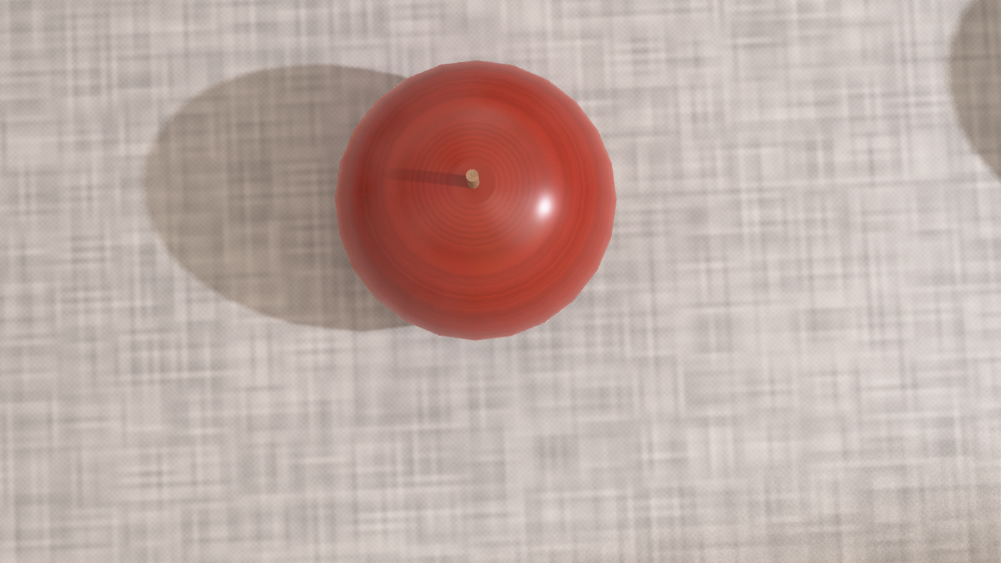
<question>Nearer to camera: pixel x=169, y=238, or pixel x=400, y=299?</question>
<answer>Pixel x=400, y=299 is nearer the lens.</answer>
<question>How distant is pixel x=169, y=238 from pixel x=485, y=182?</question>
<answer>I get 100 millimeters.</answer>
<question>What is the distance between pixel x=266, y=104 and pixel x=50, y=93, measured point to point?</question>
<answer>~55 millimeters</answer>
<question>I'd like the distance from the camera to pixel x=862, y=479.</question>
<answer>I'd estimate 333 millimeters.</answer>
